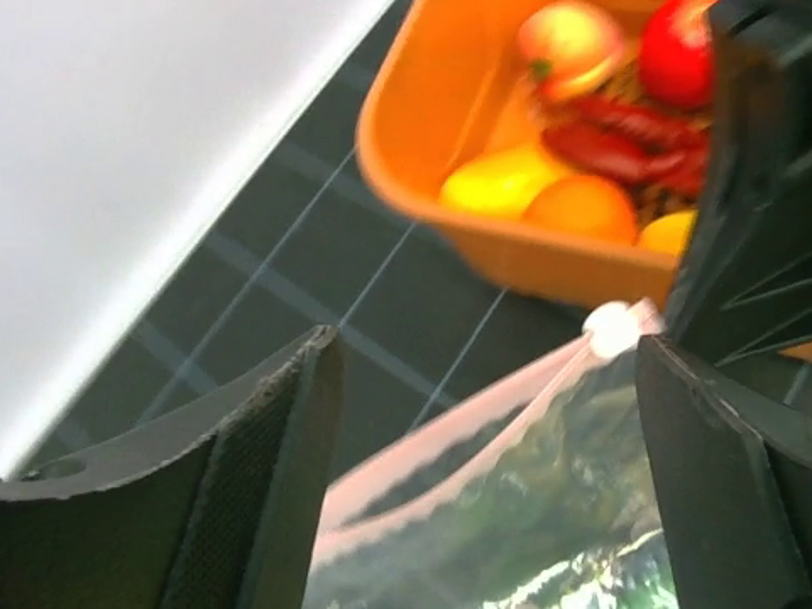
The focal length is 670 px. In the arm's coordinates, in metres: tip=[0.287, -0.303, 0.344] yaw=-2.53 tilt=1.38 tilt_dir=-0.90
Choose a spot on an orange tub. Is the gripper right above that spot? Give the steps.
Orange tub: at (420, 73)
Going straight down, the gripper lands at: (643, 519)
Offset right in the image ≈ -0.107 m
Offset up in the image ≈ 0.276 m
Image right, in the arm's axes = (cos(yaw), sin(yaw)) = (cos(-2.53), sin(-2.53)) = (-0.819, -0.574)
Image up, in the arm's axes = (-sin(yaw), cos(yaw)) = (0.574, -0.819)
Move = offset right × image right + offset up × image up = -0.107 × (-0.819, -0.574) + 0.276 × (0.574, -0.819) = (0.246, -0.165) m
Target = tip + move = (0.287, -0.303) + (0.246, -0.165) = (0.533, -0.468) m
Distance to move = √(0.246² + (-0.165)²) = 0.296 m
Lined up (within 0.02 m)? 0.296 ≥ 0.02, so no
